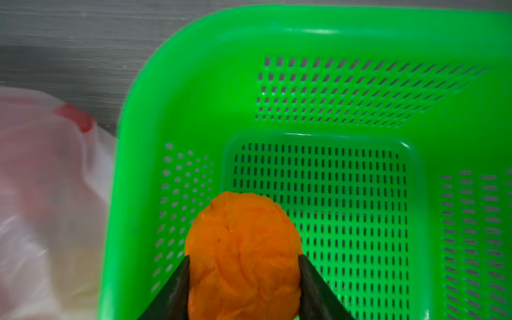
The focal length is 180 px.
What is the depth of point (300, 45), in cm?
9.8
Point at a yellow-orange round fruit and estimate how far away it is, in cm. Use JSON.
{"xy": [242, 246], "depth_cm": 8.1}
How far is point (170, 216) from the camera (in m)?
0.114
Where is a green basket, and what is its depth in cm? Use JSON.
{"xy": [340, 111], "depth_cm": 15.0}
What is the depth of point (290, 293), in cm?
7.8
